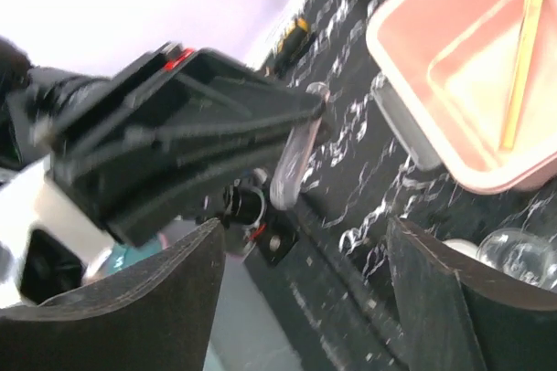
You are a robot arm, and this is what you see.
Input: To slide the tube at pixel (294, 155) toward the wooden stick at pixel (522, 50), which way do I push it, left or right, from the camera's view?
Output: right
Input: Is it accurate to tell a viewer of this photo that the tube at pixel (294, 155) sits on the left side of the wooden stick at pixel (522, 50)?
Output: yes
